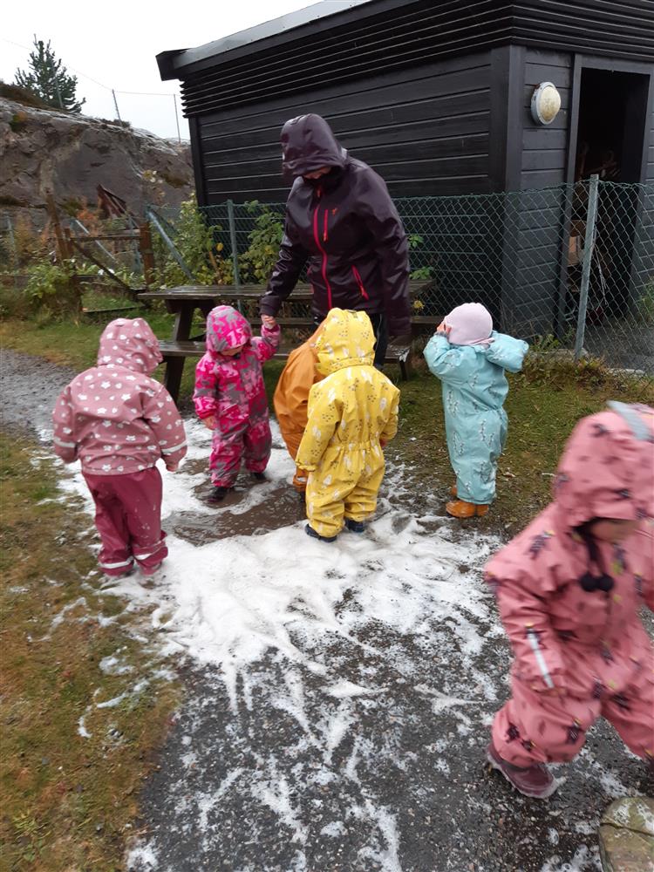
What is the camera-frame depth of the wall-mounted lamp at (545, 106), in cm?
554.3
